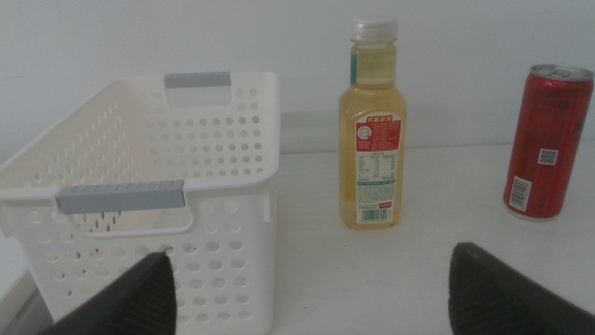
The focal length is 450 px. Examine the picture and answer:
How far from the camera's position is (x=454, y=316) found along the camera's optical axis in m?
0.115

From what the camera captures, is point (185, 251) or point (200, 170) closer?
point (185, 251)

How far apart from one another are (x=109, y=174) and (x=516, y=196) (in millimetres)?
401

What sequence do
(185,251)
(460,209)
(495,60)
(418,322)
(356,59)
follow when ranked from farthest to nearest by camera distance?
(495,60), (460,209), (356,59), (418,322), (185,251)

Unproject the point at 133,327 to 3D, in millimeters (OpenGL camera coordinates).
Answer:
(-33, -32, -91)

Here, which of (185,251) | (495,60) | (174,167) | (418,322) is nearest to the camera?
(185,251)

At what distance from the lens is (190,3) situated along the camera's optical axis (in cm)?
55.6

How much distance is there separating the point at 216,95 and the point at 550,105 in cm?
33.4

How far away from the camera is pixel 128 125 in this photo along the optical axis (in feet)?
1.619

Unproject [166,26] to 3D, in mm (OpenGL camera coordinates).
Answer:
(-163, 177, -568)

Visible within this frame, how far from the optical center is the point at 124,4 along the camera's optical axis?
555 mm

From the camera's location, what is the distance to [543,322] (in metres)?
0.078

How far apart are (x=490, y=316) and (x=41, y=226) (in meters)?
0.258

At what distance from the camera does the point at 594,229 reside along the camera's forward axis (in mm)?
441

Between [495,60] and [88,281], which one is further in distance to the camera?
[495,60]

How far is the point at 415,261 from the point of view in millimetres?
413

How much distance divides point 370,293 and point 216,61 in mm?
362

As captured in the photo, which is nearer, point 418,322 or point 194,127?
point 418,322

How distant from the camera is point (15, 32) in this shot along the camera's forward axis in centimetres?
57.0

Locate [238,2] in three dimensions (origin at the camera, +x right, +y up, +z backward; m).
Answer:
(-0.072, 0.202, -0.555)

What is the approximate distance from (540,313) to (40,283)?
0.987 ft

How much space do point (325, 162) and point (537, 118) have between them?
0.278 metres

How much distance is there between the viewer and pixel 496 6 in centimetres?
55.4
